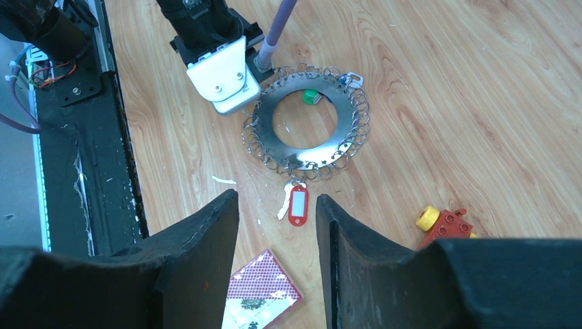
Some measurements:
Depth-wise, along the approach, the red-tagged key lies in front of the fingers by eleven centimetres.
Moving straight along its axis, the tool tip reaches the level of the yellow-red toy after seven centimetres.
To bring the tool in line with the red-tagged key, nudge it right.
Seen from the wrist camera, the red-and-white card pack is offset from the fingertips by two centimetres left.
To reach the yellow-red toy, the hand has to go right.
